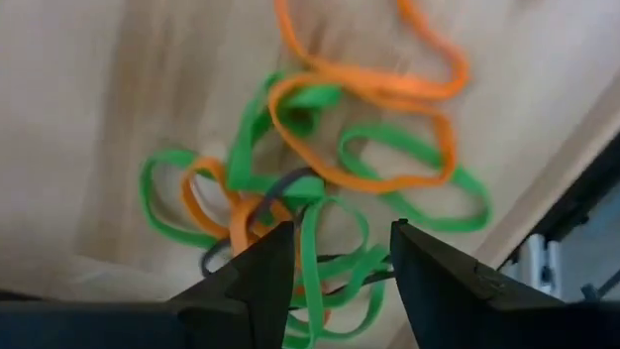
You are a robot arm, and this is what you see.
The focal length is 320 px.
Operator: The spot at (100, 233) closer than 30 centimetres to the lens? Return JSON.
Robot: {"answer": true}
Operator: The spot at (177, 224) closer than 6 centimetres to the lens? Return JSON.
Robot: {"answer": false}
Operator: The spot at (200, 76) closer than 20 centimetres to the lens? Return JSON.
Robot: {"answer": true}
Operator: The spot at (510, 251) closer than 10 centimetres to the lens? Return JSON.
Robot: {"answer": false}
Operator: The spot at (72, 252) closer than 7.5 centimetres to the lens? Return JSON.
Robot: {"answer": false}
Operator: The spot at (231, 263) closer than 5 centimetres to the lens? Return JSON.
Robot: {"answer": false}
